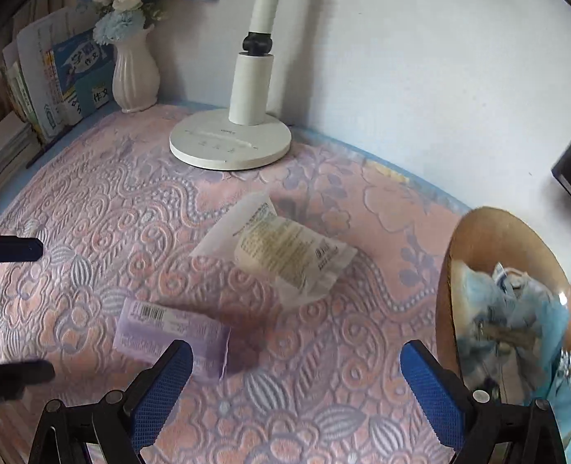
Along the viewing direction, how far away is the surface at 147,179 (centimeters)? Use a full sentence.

In this image, the depth of the surface at 147,179 is roughly 25.7 centimeters.

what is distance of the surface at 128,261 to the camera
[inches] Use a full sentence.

The surface at 128,261 is at a depth of 7.7 inches.

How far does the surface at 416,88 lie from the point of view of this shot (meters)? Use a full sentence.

Measured from the camera, the surface at 416,88 is 0.260 meters away.

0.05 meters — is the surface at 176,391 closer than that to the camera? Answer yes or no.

no

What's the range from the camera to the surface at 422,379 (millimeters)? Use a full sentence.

From the viewpoint of this photo, the surface at 422,379 is 75 millimeters away.

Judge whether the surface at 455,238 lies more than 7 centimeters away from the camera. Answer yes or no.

yes

